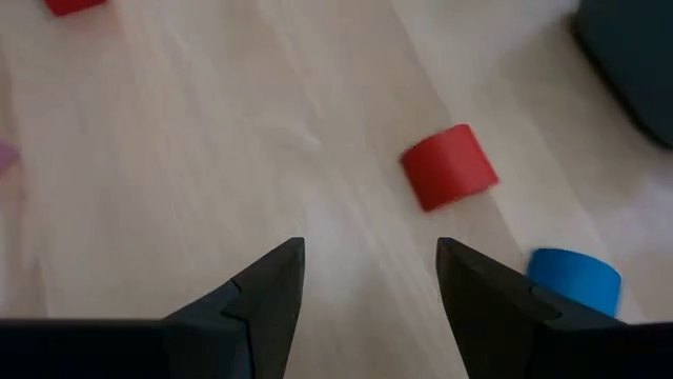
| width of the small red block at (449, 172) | 1.3 inches |
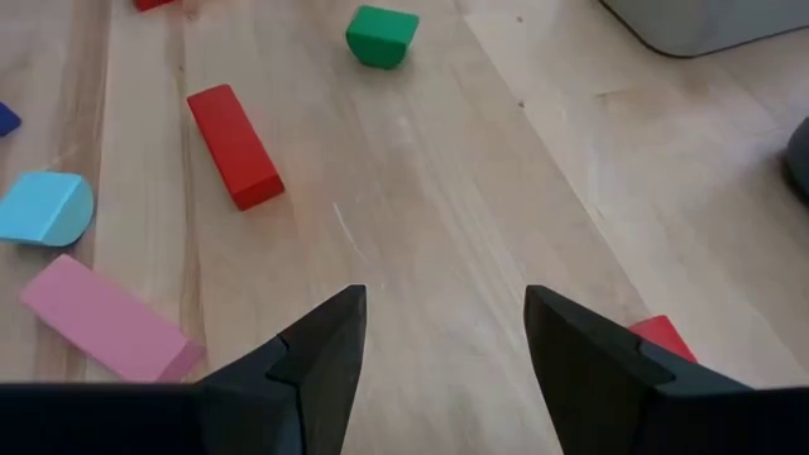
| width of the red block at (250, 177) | 0.9 inches |
